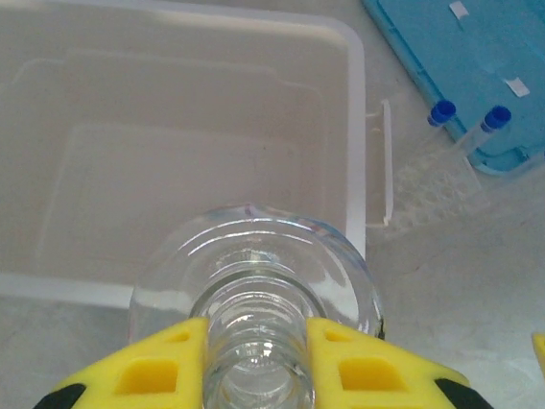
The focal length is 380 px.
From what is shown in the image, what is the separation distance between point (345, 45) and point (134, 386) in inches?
11.35

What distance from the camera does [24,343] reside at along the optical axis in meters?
0.362

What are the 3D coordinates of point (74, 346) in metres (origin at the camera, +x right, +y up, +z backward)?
(-0.197, -0.141, -0.365)

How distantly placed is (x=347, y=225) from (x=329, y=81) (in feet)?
0.478

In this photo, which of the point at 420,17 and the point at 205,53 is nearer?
the point at 205,53

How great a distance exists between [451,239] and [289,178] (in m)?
0.194

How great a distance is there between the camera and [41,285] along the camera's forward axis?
217mm

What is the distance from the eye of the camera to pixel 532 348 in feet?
1.305

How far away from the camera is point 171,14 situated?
0.966 feet

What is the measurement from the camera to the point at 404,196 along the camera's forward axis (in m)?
0.436

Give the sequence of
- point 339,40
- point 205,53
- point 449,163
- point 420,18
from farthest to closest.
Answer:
point 420,18
point 449,163
point 205,53
point 339,40

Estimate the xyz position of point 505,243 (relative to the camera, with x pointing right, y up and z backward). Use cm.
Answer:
(26.1, -4.3, -43.3)

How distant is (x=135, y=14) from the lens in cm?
29.6

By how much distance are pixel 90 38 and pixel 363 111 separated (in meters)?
0.245

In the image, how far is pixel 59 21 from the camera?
1.002 feet

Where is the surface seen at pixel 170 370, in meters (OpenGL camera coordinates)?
(-0.019, -0.030, -0.068)

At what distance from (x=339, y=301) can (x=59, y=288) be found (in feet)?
0.616

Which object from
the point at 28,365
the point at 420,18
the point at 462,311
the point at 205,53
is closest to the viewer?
the point at 205,53

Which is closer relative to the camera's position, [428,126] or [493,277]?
[493,277]

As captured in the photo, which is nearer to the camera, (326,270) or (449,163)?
(326,270)

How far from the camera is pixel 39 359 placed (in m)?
0.359

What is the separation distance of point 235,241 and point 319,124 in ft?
0.919

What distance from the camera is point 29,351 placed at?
360 mm
